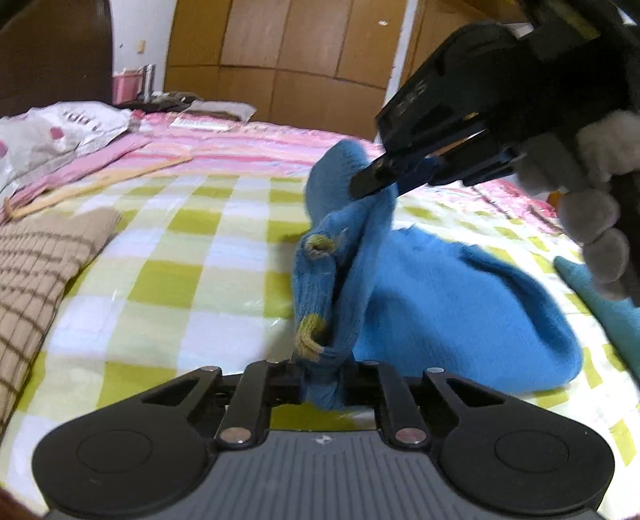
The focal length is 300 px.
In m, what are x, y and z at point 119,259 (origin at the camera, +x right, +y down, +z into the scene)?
(-0.195, -0.018, 0.238)

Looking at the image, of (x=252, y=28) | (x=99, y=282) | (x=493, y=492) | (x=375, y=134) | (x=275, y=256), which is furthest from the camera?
(x=375, y=134)

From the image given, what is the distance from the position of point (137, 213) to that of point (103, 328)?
0.642ft

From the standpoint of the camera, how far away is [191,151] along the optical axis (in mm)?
644

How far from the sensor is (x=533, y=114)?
0.295 feet

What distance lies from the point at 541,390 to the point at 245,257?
12.15 inches

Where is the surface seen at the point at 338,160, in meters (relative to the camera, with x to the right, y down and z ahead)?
(0.013, -0.091, 0.220)

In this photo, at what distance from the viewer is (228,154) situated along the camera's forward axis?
644 mm

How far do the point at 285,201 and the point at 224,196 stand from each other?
90mm

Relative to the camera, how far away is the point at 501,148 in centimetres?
11.7

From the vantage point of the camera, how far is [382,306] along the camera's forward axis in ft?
0.748

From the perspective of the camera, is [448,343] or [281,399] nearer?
[281,399]

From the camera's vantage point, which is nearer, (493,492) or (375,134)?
(493,492)

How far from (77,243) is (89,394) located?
153 mm

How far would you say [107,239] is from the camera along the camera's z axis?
0.854 ft

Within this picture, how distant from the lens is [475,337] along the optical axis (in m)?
0.221

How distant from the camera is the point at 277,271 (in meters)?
0.278

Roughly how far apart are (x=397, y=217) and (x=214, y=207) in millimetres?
269

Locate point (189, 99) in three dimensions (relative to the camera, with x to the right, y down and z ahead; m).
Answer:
(-0.726, -0.976, 1.305)

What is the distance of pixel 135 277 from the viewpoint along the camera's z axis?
0.737 ft

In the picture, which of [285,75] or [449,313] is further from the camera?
[285,75]

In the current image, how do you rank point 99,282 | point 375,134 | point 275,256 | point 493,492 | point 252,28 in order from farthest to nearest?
1. point 375,134
2. point 252,28
3. point 275,256
4. point 99,282
5. point 493,492

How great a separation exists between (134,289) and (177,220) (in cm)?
12.8
